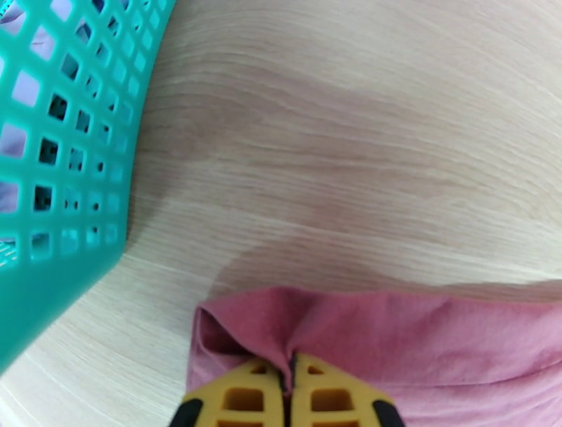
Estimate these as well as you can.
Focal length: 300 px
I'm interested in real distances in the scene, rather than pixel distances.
Find the distance between the spot at (x=182, y=152) and the spot at (x=220, y=338). Use a full sentence. Going straight from the spot at (x=182, y=152) to the spot at (x=220, y=338) covers 7.2 centimeters.
Find the distance between the spot at (x=242, y=172) and the spot at (x=361, y=174). Use a full sentence. Going straight from the spot at (x=242, y=172) to the spot at (x=361, y=174) covers 4.2 centimeters.
Find the distance between the spot at (x=239, y=83) and the spot at (x=140, y=202). Use a full sentence. Going straight from the spot at (x=239, y=83) to the spot at (x=140, y=202) covers 6.1 centimeters.
